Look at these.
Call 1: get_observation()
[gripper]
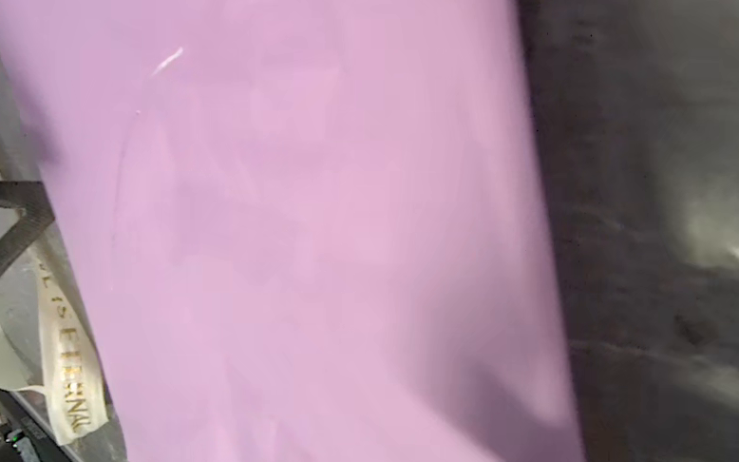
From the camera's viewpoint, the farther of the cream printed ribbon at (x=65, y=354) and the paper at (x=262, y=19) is the cream printed ribbon.
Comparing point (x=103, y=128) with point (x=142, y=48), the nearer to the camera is point (x=142, y=48).
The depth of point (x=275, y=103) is 115 mm.
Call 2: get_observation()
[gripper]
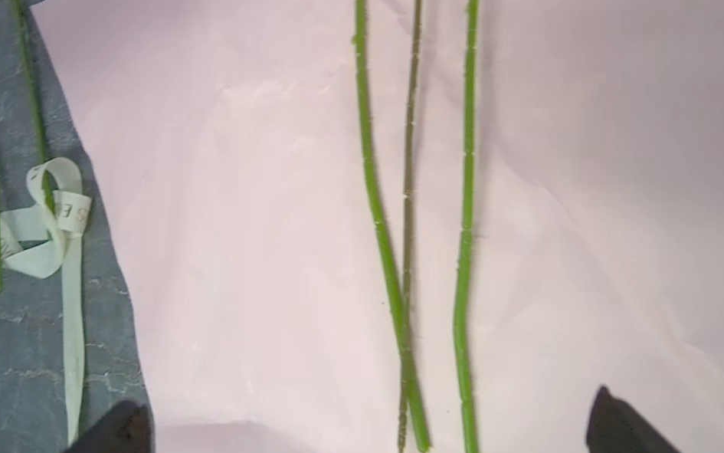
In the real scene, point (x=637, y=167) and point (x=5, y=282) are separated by 480 mm, point to point.
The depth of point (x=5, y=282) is 449 mm.
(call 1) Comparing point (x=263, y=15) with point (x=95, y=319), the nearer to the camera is point (x=263, y=15).
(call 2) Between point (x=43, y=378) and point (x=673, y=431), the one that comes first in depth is point (x=673, y=431).
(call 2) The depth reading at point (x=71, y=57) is 430 mm.
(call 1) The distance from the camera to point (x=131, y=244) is 224 mm.
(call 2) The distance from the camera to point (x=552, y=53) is 245 mm.
